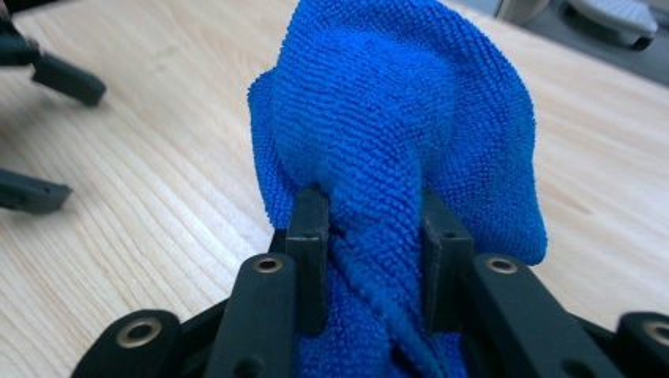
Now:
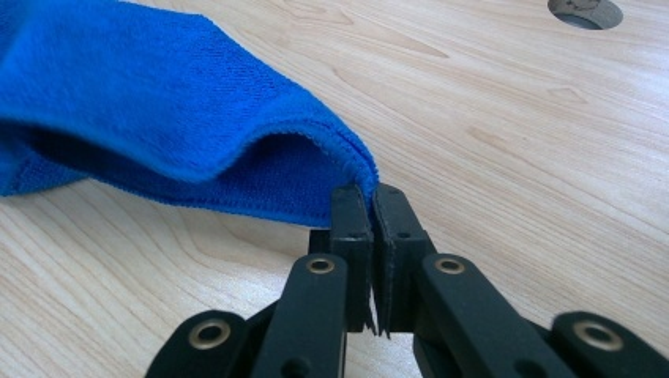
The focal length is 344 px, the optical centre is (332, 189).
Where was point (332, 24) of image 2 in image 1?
hidden
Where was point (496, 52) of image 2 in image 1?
[640, 216]
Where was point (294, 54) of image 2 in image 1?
hidden
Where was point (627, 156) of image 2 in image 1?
out of view
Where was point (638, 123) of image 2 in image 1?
out of view
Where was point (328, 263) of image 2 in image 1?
on the gripper
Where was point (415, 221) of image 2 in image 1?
on the gripper
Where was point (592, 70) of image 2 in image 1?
out of view
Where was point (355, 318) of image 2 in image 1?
on the gripper
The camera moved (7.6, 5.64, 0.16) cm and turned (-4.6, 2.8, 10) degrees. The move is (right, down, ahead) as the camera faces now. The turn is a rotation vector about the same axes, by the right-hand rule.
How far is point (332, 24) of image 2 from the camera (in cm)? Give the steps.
Same point in image 1: hidden, so can't triangulate
Depth by eye: about 24.3 cm
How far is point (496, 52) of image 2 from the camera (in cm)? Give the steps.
Same point in image 1: (640, 216)
Lens distortion: small
With the camera's turn undone = (640, 216) rotated by (4.6, -2.8, -10) degrees = (610, 138)
Shift in x = 610 - 496 = 114 px
Pixels from centre = 610 - 332 = 278 px
Depth = (focal length * move right - pixels from centre * move ahead) / shift = (344 * 7.6 - 278 * 0.16) / 114 = (2614.4 - 44.48) / 114 = 2569.92 / 114 = 22.5 cm
